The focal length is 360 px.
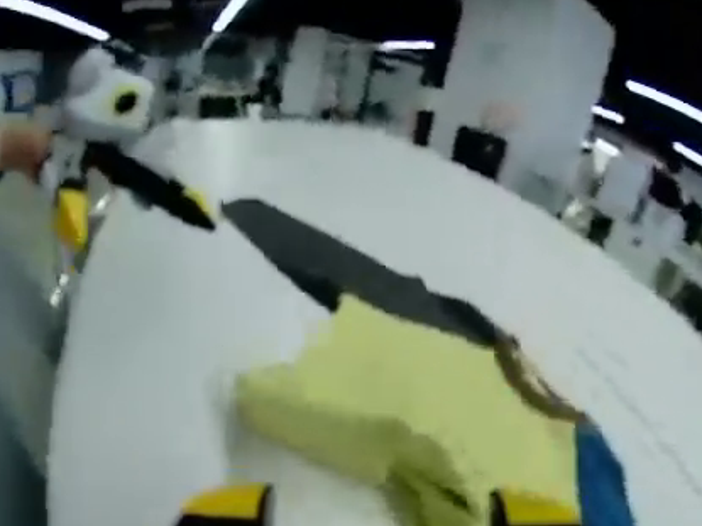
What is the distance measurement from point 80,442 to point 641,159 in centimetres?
276.3

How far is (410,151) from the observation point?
1.437 m

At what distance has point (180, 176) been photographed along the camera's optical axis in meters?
0.670

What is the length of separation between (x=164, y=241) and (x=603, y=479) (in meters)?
0.559

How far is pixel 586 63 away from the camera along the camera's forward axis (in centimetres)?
233.6

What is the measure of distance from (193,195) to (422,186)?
714 mm

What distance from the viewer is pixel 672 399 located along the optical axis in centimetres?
33.4

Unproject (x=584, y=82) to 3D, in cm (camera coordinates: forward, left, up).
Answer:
(244.2, -205.0, 178.1)

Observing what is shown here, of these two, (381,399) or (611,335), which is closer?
(381,399)

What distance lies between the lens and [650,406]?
12.37 inches

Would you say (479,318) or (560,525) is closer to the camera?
(560,525)

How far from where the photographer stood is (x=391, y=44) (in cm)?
494.3

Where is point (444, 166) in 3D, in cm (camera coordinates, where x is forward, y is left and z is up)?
(130.1, -34.8, 37.9)

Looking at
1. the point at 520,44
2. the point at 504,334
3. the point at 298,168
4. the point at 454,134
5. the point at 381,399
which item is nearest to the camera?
the point at 381,399

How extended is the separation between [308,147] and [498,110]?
214.7 cm

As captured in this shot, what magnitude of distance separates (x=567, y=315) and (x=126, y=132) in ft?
1.988

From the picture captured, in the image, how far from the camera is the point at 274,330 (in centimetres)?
31.9

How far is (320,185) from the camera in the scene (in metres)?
0.736

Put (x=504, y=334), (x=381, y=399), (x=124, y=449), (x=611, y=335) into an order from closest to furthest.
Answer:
1. (x=124, y=449)
2. (x=381, y=399)
3. (x=504, y=334)
4. (x=611, y=335)

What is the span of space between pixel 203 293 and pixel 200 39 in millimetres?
5875

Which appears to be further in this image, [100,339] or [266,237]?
[266,237]

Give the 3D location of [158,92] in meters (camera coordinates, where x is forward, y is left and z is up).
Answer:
(4.609, 3.052, 2.848)

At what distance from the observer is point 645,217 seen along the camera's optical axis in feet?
5.806
